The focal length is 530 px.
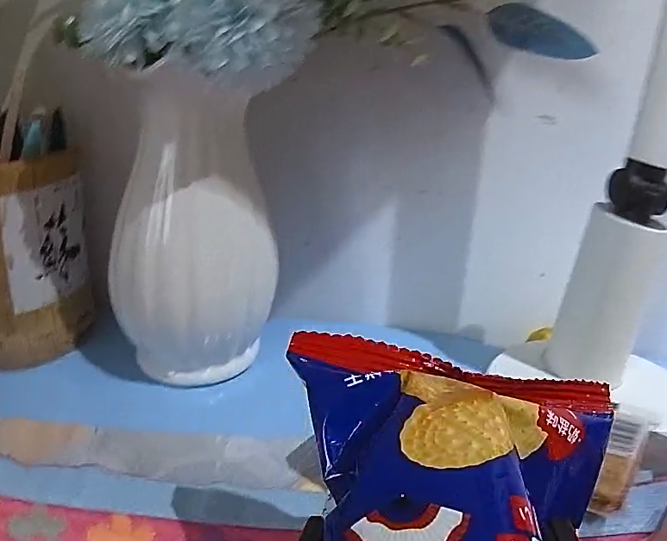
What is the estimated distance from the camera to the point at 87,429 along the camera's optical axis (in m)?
0.240

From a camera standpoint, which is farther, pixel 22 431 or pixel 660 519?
pixel 22 431

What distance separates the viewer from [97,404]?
261 mm

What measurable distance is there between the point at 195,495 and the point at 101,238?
21.4 centimetres

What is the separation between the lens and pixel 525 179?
0.316 meters

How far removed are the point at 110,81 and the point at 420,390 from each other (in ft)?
0.961

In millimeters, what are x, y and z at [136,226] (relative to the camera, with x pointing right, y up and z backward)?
(-96, 25, -249)

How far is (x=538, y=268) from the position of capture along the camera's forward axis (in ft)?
1.100

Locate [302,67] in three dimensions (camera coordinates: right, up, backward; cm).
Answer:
(-2.2, 12.4, -30.6)

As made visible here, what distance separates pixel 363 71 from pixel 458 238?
122 millimetres

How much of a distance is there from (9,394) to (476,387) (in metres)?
0.268

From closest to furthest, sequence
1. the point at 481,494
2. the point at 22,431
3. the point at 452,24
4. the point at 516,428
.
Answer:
the point at 481,494, the point at 516,428, the point at 22,431, the point at 452,24

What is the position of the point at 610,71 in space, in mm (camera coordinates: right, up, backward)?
(162, 135, -284)

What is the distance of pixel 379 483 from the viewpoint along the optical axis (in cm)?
9.9

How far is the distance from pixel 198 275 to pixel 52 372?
12.6 cm

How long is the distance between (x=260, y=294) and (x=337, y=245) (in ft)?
0.271

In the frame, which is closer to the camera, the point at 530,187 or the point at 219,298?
the point at 219,298

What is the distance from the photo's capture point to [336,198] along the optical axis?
1.092 feet

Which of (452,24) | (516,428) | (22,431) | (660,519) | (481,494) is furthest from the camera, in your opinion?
(452,24)

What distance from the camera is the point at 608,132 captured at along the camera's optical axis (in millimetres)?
298

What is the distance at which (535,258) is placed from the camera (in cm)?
33.3

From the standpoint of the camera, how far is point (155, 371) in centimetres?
28.2

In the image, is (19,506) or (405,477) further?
(19,506)
